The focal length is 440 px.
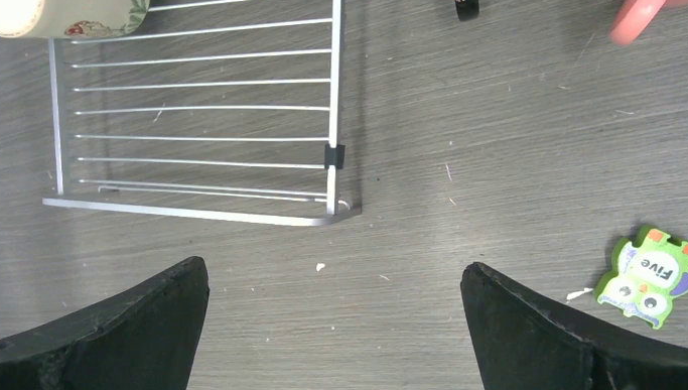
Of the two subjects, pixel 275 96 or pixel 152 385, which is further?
pixel 275 96

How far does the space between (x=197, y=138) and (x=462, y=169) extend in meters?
0.27

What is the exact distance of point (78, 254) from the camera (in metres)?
0.54

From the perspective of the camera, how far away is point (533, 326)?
9.5 centimetres

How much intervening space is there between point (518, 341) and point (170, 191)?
0.44 m

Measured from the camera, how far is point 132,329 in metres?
0.09

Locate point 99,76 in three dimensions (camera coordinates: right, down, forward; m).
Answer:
(-0.278, -0.134, 0.498)

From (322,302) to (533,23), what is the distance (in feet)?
1.01

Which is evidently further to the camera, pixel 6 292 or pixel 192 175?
pixel 6 292

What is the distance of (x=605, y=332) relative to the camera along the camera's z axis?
8.5 cm

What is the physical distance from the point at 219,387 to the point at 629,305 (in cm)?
41.7

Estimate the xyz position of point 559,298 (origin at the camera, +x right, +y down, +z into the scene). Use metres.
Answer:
(0.182, 0.088, 0.362)

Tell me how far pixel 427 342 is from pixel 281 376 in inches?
6.53

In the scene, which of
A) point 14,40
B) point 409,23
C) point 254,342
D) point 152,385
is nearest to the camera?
point 152,385

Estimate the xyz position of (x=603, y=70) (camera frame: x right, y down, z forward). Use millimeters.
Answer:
(200, -96, 338)

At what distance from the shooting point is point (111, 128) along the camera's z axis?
0.50 meters

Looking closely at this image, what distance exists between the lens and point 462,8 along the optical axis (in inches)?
12.09

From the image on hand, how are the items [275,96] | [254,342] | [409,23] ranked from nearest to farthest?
1. [409,23]
2. [275,96]
3. [254,342]

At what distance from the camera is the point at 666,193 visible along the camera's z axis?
33.1 centimetres

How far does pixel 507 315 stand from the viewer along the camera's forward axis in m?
0.11

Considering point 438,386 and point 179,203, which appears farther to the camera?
point 179,203

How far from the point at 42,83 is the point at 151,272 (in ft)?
0.87

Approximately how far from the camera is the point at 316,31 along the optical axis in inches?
16.13
